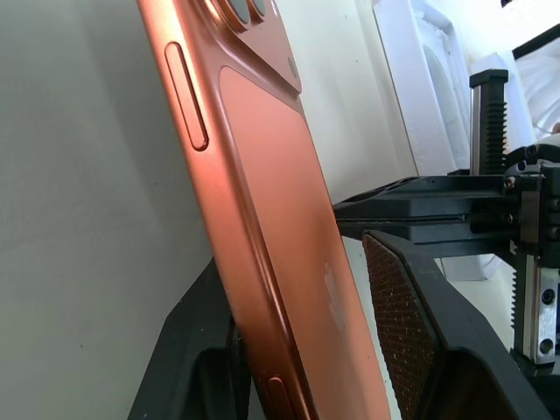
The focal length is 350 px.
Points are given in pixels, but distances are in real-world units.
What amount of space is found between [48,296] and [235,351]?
0.150ft

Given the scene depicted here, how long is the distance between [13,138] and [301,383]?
8.1 centimetres

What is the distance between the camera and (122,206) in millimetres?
90

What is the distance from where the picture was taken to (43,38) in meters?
0.08

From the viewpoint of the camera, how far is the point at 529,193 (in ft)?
0.42

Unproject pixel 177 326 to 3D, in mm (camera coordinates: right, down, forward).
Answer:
(-20, 23, 68)

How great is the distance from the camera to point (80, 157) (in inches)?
3.36

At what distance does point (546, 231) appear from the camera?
0.12 metres

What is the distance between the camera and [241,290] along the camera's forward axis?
0.06m

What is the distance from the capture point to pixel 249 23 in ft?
0.29

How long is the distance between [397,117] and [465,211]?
0.359 feet

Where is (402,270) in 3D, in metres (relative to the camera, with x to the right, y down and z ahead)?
(0.027, 0.013, 0.075)

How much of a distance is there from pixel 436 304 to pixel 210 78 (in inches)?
2.32

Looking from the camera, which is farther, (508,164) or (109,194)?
(508,164)

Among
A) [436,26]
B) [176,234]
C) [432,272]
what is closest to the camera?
[432,272]

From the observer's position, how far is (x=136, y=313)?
0.283 ft

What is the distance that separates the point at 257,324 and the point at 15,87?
7.7 centimetres

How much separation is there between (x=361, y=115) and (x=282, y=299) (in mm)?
153

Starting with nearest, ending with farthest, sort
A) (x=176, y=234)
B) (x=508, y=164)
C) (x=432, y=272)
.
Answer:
(x=432, y=272) < (x=176, y=234) < (x=508, y=164)

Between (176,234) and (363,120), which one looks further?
(363,120)

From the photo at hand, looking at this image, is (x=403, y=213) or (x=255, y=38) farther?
(x=403, y=213)

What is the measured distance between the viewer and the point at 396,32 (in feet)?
0.72

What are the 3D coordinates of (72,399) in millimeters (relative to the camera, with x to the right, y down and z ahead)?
(-46, 42, 75)
